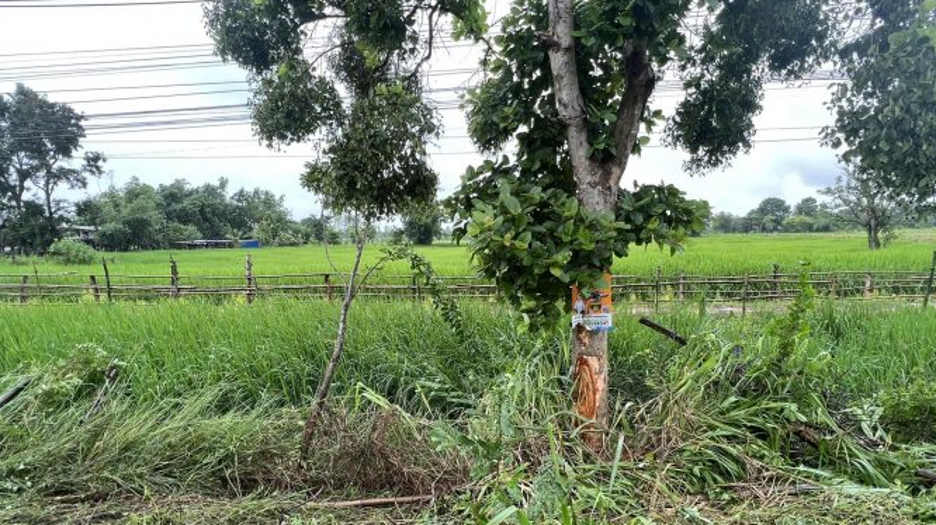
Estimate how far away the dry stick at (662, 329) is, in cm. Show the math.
Edge pixels: (639, 318), (687, 343)
Actual span ~ 36.1 cm
Apparent span = sqrt((687 - 639)**2 + (343 - 318)**2) = 54 px
Focal length ~ 500 px
Depth = focal length * actual span / apparent span = 500 * 36.1 / 54 = 334.3 cm
